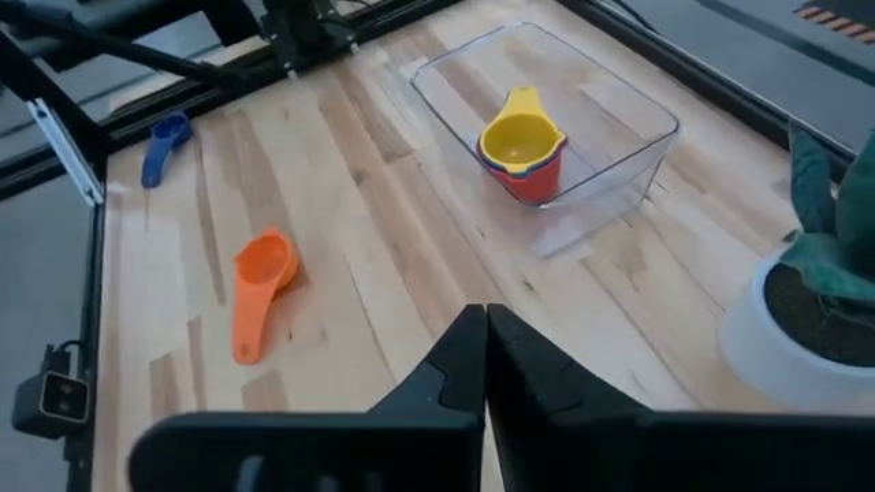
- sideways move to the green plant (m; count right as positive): 0.20
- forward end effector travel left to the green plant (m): 0.14
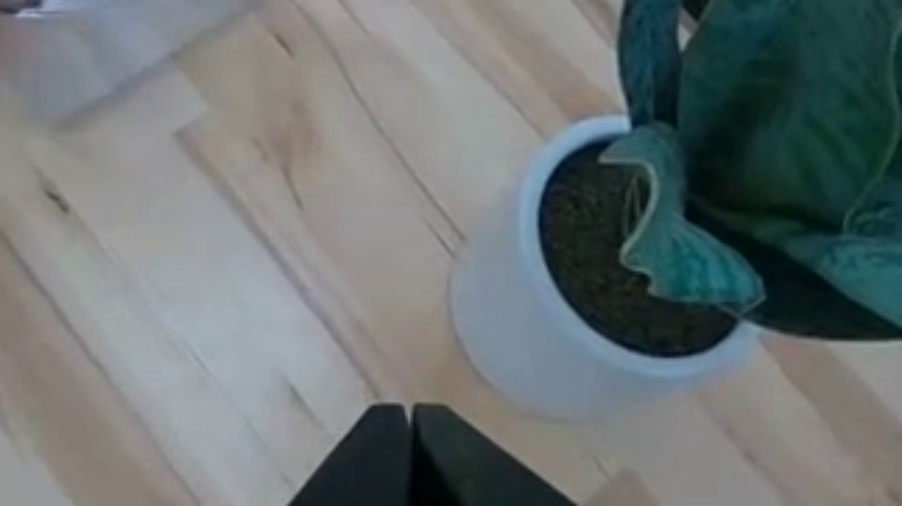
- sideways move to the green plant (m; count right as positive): 0.11
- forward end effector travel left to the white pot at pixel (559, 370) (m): 0.19
